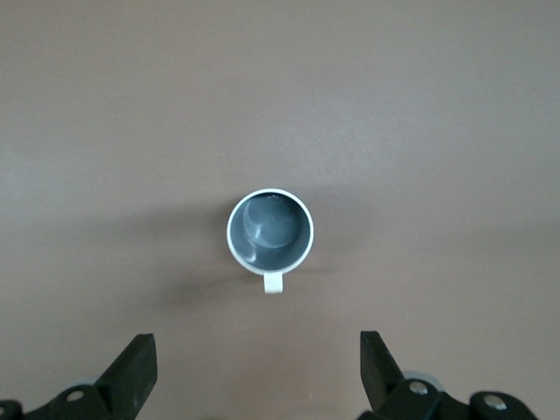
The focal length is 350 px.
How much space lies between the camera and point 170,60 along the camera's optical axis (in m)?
0.401

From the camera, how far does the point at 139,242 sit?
42.7 cm

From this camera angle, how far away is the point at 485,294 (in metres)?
0.430

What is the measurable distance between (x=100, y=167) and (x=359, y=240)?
1.067 feet

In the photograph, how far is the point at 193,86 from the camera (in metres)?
0.404

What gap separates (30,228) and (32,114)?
0.138 m

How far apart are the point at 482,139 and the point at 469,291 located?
0.612 ft

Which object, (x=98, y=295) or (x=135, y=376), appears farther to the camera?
(x=98, y=295)

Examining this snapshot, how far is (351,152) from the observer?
0.412 m

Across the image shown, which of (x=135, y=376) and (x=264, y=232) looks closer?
(x=135, y=376)

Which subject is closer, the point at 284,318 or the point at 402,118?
the point at 402,118

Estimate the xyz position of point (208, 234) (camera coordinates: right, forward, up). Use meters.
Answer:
(-0.087, 0.425, -0.030)

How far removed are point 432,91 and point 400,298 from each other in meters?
0.252

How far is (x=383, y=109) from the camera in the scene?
0.405m

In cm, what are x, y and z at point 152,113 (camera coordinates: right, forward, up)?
(-15.0, 40.8, 11.3)

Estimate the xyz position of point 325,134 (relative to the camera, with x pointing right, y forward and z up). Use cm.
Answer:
(5.3, 40.9, 8.9)

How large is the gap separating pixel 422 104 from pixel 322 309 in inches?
10.79

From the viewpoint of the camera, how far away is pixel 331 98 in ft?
1.327

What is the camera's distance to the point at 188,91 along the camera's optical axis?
1.328ft

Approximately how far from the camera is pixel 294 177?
1.364 ft

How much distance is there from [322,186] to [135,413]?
325 millimetres
